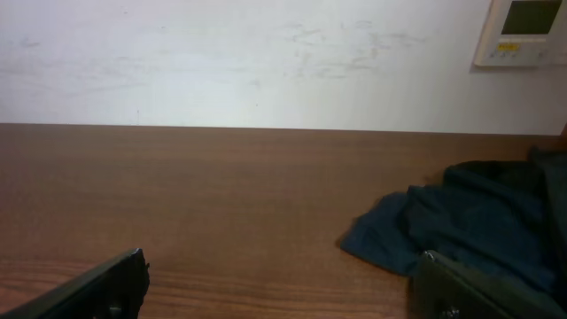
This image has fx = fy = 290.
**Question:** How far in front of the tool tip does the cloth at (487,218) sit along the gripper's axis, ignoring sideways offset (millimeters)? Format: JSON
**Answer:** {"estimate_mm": 195}

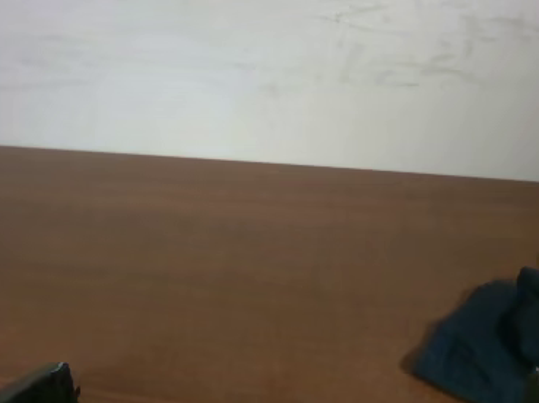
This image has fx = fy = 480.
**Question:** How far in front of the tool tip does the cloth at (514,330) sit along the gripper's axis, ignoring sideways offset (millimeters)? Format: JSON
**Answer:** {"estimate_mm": 205}

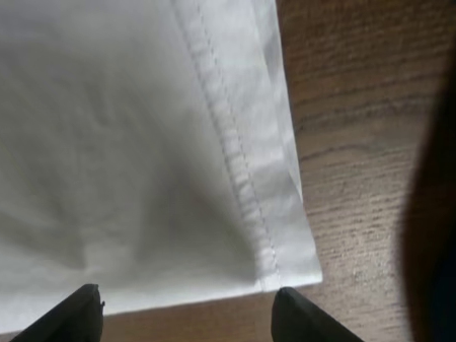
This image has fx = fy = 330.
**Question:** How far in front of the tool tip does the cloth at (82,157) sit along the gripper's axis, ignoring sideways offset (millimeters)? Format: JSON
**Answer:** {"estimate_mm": 36}

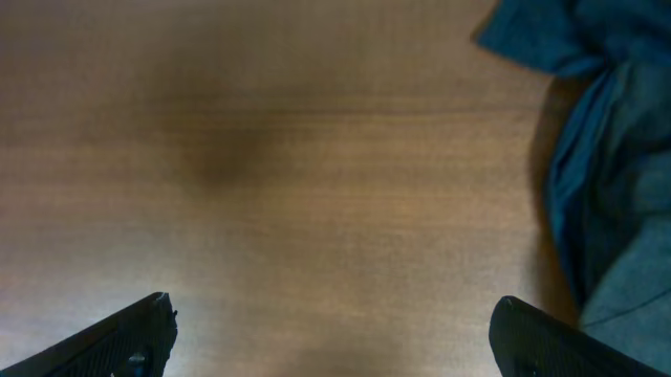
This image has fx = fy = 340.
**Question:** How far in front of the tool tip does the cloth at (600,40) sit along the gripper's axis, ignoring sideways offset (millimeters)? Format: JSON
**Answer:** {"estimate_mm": 240}

